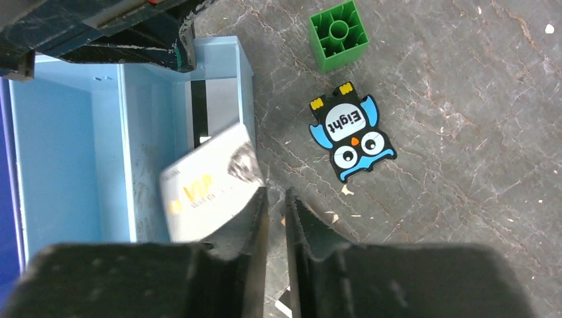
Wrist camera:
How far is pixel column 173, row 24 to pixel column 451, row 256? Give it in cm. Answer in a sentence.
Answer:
That's roughly 13.8 centimeters.
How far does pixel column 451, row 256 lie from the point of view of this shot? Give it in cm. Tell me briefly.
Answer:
3.3 centimeters, roughly.
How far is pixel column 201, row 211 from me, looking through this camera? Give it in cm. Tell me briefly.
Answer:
19.5 centimeters.
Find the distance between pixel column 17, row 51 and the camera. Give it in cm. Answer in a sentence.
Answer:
I'd say 9.9 centimeters.
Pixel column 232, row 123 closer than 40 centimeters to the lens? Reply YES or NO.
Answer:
YES
